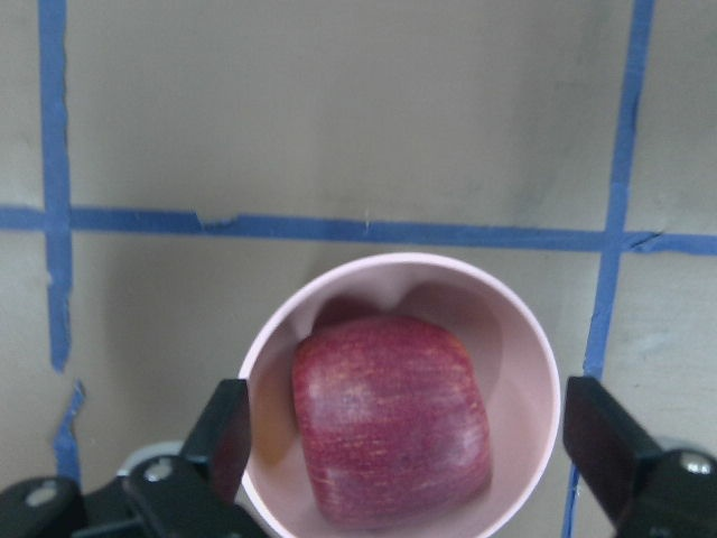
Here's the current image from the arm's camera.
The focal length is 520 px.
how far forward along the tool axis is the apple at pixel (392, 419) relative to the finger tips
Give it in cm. 1.6 cm forward.
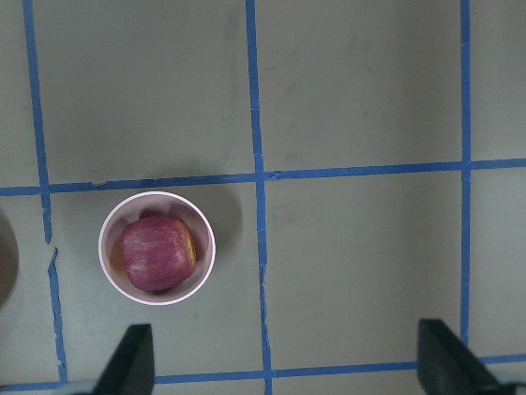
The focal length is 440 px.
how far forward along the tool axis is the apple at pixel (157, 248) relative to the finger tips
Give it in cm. 27.6 cm forward.
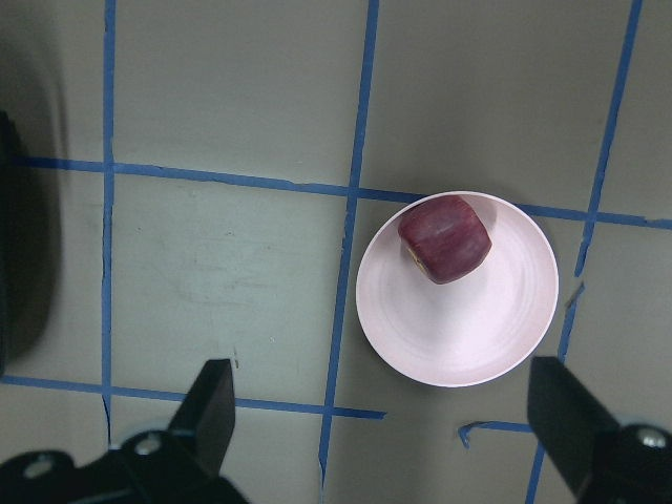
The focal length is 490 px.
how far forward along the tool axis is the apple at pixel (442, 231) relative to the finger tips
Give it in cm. 26.5 cm forward.
